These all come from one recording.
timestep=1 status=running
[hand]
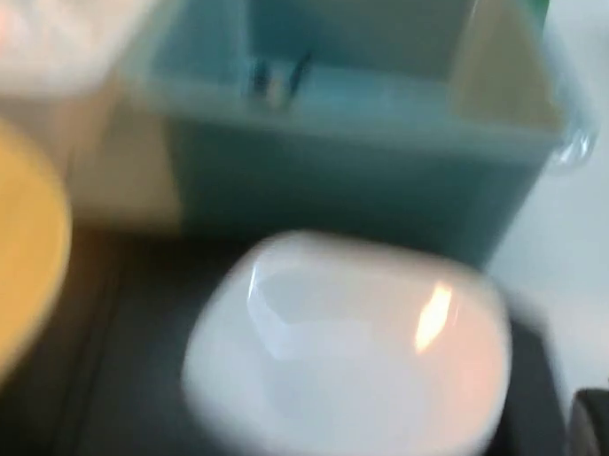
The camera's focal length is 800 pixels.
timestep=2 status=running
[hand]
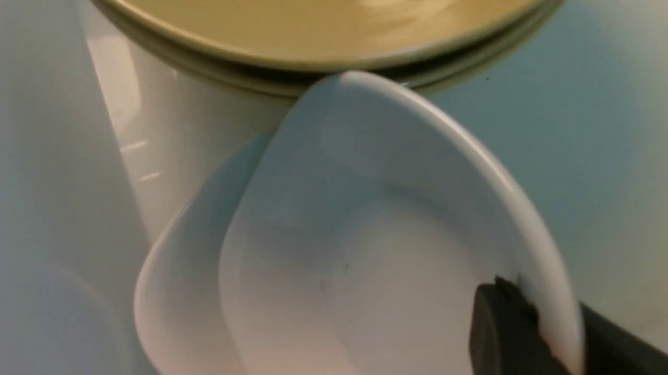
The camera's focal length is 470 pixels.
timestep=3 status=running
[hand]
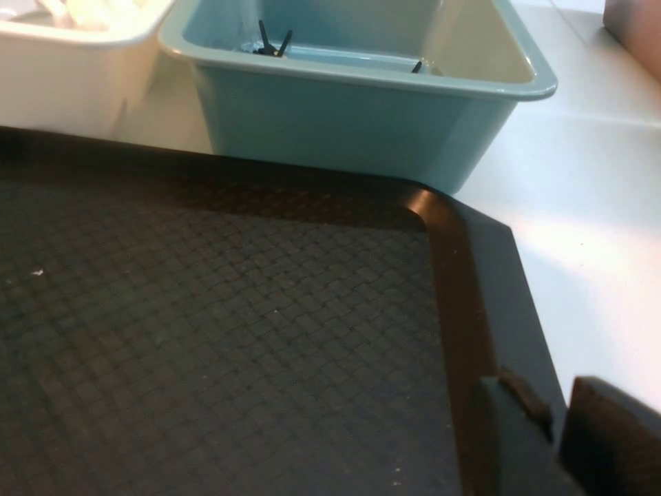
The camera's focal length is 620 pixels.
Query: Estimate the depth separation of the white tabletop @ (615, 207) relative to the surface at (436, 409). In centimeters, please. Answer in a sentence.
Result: The front-to-back separation from the surface at (436, 409) back to the white tabletop @ (615, 207) is 15.6 centimeters.
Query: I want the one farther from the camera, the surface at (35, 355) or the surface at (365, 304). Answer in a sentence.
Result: Between the surface at (35, 355) and the surface at (365, 304), the object deeper in the scene is the surface at (365, 304).
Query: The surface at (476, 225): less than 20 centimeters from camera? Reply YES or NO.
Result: NO
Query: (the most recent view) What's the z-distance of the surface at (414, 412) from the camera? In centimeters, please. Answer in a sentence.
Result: The estimated depth of the surface at (414, 412) from the camera is 27.8 centimeters.
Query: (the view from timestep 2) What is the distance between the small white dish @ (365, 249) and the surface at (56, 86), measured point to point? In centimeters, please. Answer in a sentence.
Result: Taking depth into account, the small white dish @ (365, 249) and the surface at (56, 86) are 19.4 centimeters apart.
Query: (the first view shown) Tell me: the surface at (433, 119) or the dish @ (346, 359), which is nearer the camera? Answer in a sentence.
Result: Comparing the surface at (433, 119) with the dish @ (346, 359), the nearer to the camera is the dish @ (346, 359).
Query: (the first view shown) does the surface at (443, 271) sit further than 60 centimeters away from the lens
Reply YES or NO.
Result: NO
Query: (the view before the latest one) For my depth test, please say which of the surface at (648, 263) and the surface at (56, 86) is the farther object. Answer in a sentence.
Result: Ranking the surface at (648, 263) and the surface at (56, 86) by depth, the farther comes out as the surface at (56, 86).
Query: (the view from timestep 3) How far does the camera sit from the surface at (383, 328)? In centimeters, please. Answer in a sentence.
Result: The range from the camera to the surface at (383, 328) is 31.6 centimeters.
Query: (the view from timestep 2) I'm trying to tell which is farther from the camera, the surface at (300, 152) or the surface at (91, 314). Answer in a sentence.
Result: Of the pair the surface at (300, 152) and the surface at (91, 314), the one farther out is the surface at (91, 314).
